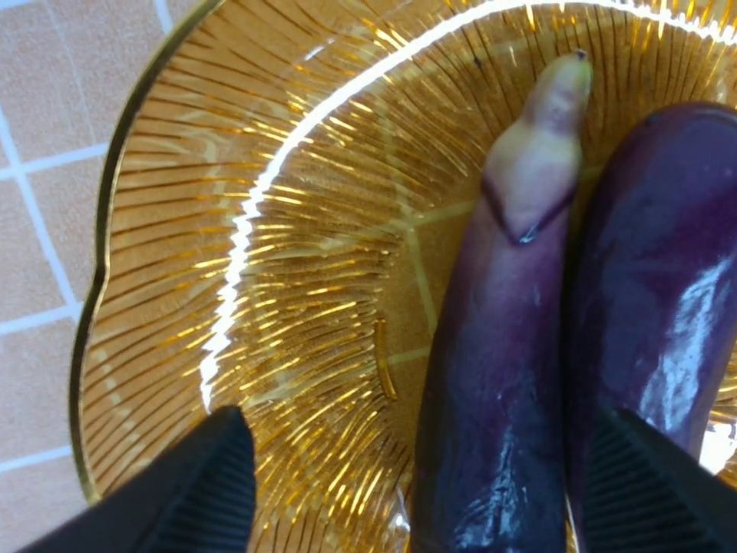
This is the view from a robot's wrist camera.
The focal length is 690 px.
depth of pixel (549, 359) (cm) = 17
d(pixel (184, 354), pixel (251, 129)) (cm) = 6
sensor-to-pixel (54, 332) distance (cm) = 20
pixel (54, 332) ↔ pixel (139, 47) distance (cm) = 8
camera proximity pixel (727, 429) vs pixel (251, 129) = pixel (251, 129)
